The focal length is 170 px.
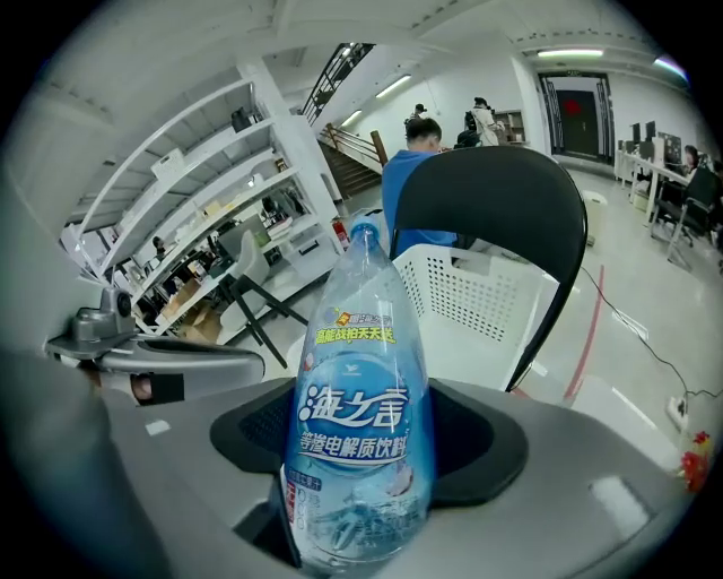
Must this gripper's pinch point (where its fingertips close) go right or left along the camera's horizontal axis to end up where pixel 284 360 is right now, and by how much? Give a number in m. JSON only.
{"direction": "left", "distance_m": 0.506}

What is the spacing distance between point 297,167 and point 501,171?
130.3cm

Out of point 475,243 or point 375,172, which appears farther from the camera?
point 375,172

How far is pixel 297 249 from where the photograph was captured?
4.209 feet

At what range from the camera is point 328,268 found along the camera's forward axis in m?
1.51

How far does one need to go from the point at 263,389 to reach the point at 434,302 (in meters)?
0.42

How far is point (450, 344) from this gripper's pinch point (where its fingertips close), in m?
0.35

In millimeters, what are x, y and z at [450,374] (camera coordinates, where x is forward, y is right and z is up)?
(322, 190, -171)

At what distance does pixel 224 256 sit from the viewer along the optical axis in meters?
1.24

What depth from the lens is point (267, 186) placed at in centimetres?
100.1

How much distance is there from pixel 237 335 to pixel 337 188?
329.5cm

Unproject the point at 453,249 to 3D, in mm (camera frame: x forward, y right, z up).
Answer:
(295, 175, 87)

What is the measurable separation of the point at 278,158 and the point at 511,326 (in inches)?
68.81

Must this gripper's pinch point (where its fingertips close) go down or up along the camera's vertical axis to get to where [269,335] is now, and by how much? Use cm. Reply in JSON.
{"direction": "down", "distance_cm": 30.4}

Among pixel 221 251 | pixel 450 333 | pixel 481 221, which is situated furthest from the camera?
pixel 221 251

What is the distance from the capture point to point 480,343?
1.114ft

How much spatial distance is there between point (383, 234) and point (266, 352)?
1766 mm

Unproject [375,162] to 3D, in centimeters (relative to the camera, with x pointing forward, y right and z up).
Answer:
(366.4, 35.5, 335.3)

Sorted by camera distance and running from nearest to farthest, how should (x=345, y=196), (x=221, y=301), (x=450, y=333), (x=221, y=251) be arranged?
(x=450, y=333) → (x=221, y=251) → (x=221, y=301) → (x=345, y=196)

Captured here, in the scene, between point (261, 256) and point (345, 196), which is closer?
point (261, 256)

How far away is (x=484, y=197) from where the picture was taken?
0.25m

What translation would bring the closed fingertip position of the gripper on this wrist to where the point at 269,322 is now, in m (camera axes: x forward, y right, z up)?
(1.422, -0.886, -0.216)

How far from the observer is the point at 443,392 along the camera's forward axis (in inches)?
2.99

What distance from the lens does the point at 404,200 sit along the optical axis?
0.42 meters

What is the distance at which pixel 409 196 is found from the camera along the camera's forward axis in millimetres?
399

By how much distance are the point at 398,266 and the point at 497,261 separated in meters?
0.18

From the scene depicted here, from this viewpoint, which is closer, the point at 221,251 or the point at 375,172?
the point at 221,251
